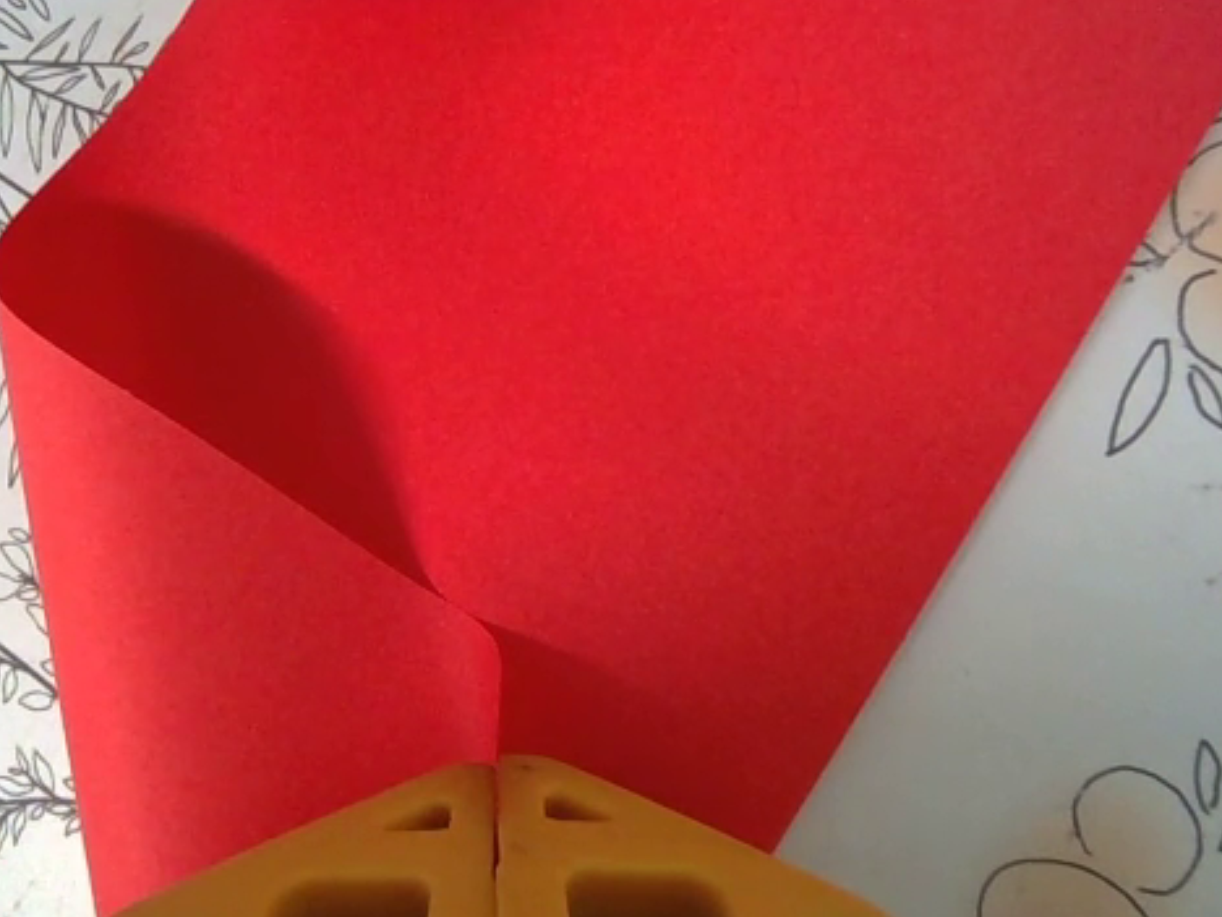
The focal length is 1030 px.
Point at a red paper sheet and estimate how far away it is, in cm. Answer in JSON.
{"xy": [531, 356], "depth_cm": 10.0}
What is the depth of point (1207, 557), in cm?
8.2
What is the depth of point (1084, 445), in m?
0.085
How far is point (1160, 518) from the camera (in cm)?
8.3
